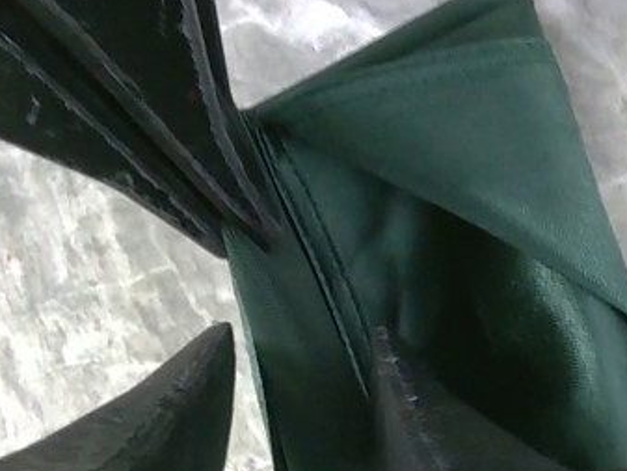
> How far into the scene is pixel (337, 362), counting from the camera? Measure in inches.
6.3 in or so.
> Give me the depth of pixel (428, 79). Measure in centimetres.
The camera is 17.4 cm from pixel (428, 79).
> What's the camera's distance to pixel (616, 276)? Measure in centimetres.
Roughly 15.6 cm from the viewpoint.
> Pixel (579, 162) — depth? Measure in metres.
Estimated at 0.163 m.
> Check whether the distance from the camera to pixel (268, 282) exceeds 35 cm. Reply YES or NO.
NO
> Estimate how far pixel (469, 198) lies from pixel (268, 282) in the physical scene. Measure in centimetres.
Roughly 5.0 cm in a straight line.
